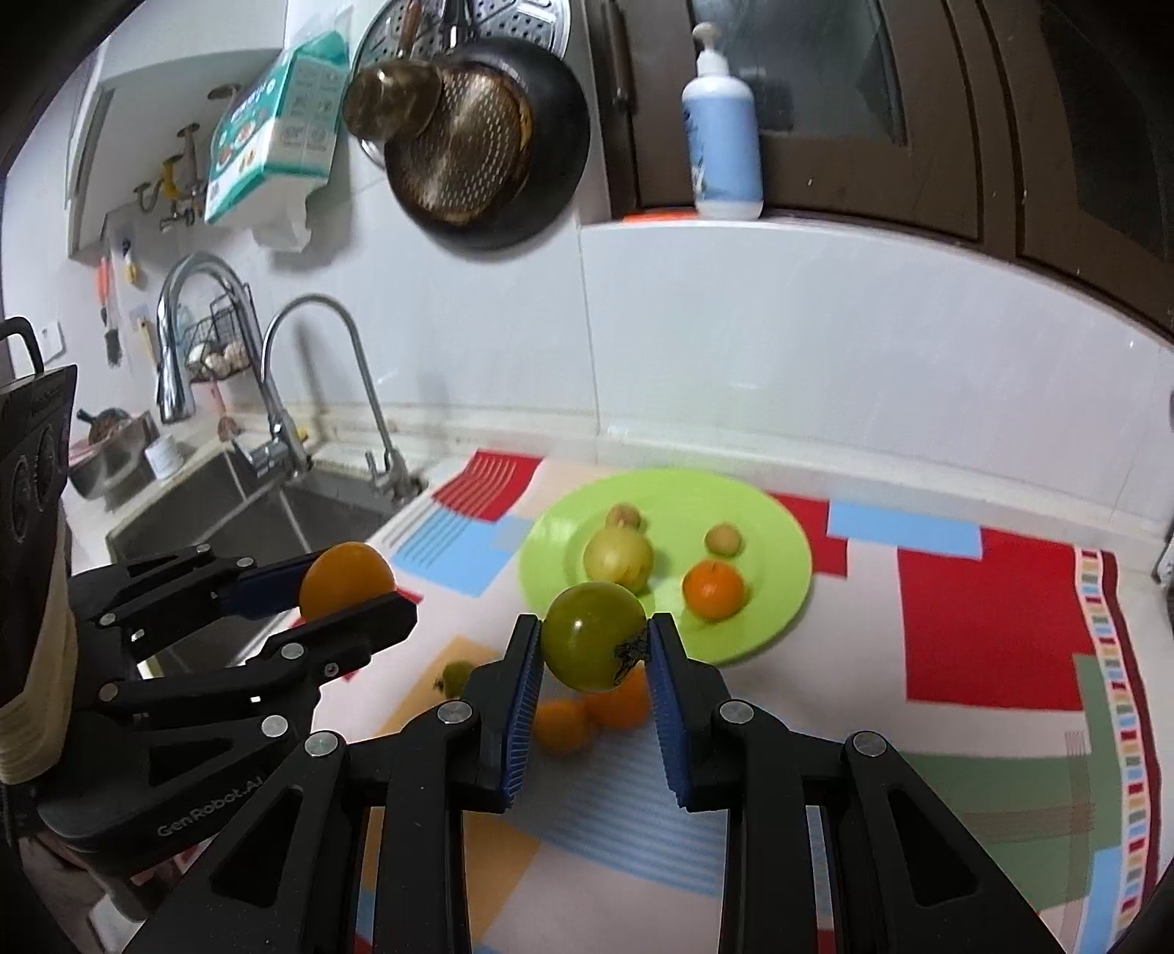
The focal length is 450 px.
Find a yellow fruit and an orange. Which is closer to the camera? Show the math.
Yellow fruit: pixel (617, 555), depth ≈ 29.9 cm
Orange: pixel (348, 574), depth ≈ 13.6 cm
Compare the depths: 13.6 < 29.9
Closer to the camera: orange
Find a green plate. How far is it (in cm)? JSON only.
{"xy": [679, 505], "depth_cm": 39.2}
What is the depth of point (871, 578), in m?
0.305
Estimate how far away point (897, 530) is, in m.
0.333
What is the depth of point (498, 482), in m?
0.469
